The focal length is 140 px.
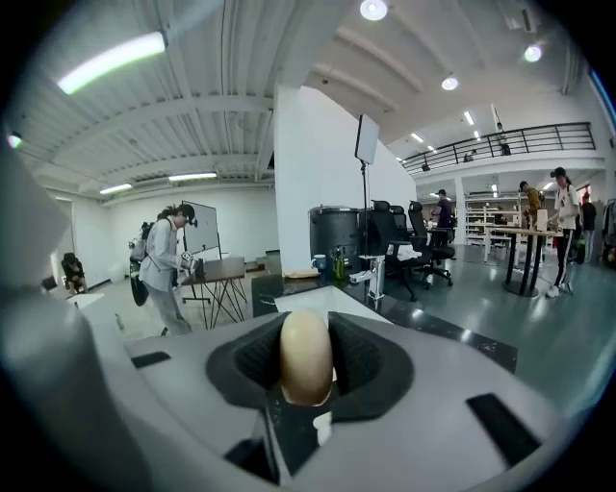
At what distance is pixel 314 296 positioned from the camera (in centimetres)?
64.4

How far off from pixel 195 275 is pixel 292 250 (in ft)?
3.57

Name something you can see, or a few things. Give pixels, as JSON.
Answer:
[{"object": "soap", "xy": [305, 356]}]

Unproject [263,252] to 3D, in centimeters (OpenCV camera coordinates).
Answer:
(-157.8, 37.3, 486.7)

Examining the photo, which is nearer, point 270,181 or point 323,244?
point 323,244

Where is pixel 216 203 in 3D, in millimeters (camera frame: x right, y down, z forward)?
(-2985, -1231, 4126)

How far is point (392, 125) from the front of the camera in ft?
14.40

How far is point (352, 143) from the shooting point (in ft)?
7.81

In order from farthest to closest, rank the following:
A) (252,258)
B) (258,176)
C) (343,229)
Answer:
(252,258)
(258,176)
(343,229)

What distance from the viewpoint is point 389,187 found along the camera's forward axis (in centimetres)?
284.2

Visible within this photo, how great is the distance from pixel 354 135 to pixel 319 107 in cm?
88.1

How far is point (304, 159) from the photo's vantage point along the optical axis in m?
1.33

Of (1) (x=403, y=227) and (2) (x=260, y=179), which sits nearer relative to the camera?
(1) (x=403, y=227)

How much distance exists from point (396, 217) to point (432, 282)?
1.32 meters

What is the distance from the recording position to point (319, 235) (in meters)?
1.71

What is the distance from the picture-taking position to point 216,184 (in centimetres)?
387.9

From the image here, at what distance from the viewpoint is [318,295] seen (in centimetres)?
65.0

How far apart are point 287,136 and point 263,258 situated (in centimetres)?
408.1
